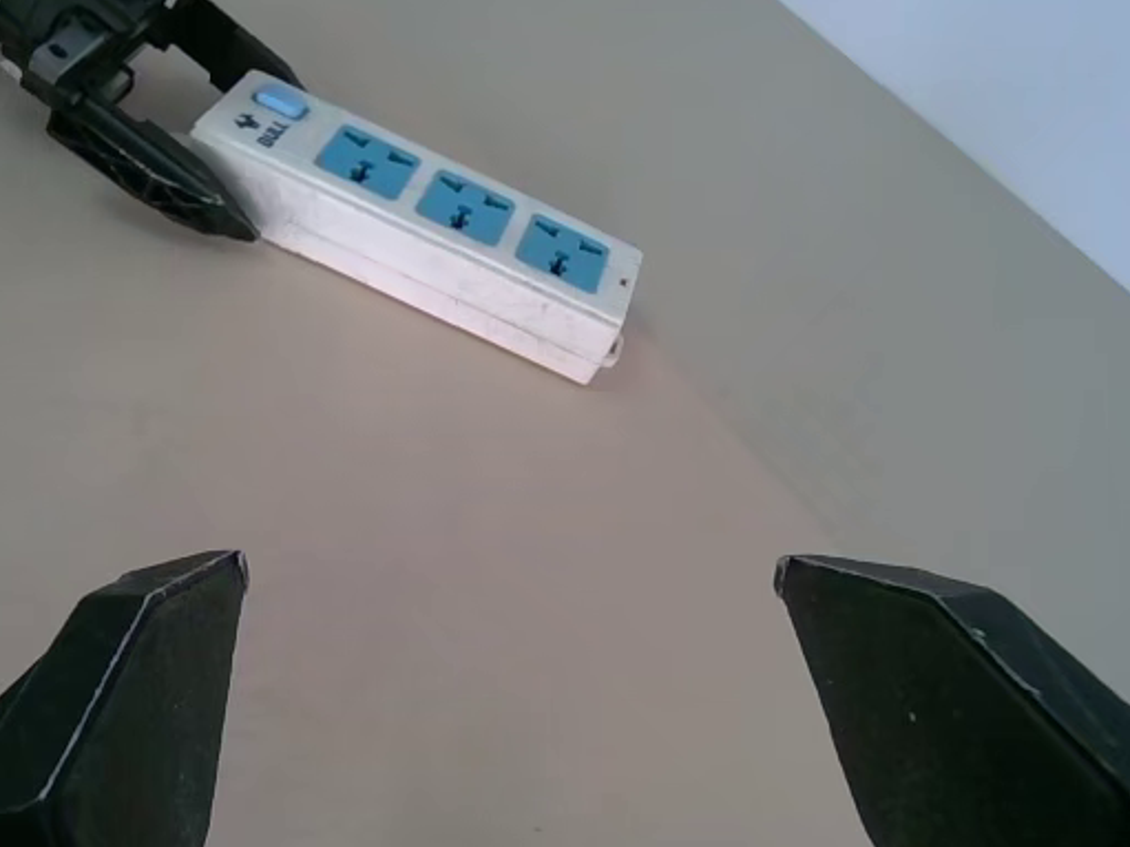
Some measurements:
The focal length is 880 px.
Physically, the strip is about 17.4 cm in length.
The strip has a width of 6.2 cm.
